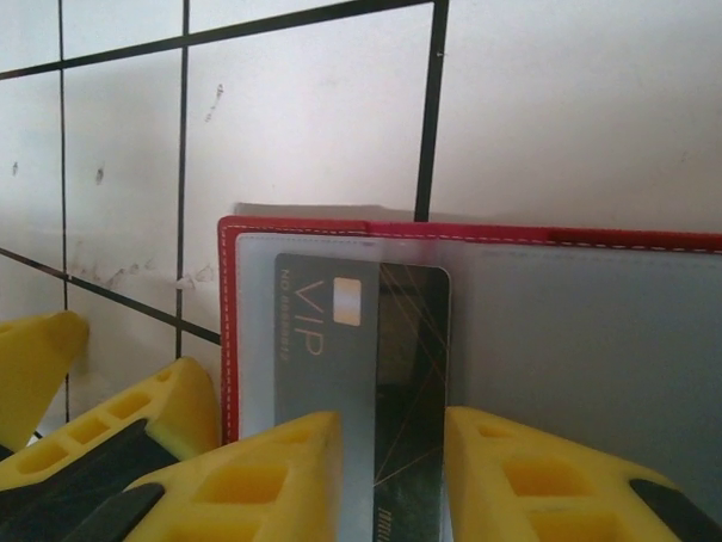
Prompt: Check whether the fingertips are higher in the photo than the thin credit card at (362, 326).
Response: Nope.

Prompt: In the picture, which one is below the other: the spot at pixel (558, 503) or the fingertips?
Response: The spot at pixel (558, 503).

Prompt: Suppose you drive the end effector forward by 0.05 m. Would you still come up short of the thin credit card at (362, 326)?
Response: Nope.

